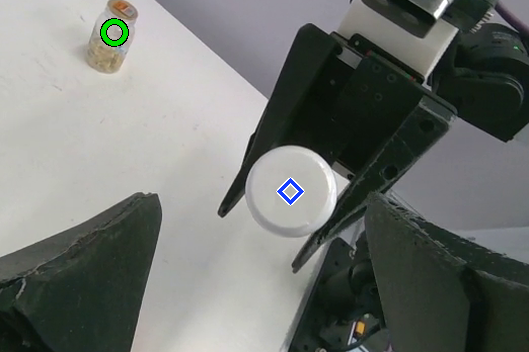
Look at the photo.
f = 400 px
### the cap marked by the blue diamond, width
~44 millimetres

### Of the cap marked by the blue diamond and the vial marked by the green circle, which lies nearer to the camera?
The cap

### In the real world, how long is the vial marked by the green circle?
~101 millimetres

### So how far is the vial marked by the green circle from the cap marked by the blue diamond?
~417 millimetres

